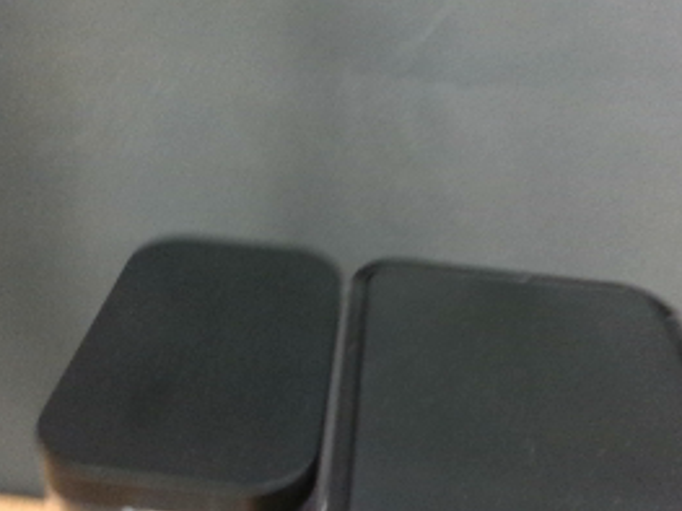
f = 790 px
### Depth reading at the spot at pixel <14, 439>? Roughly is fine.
0.55 m

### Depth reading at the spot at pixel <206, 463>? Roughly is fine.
0.21 m

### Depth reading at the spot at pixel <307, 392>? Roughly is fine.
0.24 m

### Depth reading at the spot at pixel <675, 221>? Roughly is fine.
0.46 m

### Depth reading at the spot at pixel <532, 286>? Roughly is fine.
0.30 m

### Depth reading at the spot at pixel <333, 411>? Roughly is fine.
0.25 m

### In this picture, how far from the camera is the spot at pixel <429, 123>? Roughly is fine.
0.42 m

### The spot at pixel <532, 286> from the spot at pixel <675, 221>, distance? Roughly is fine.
0.20 m

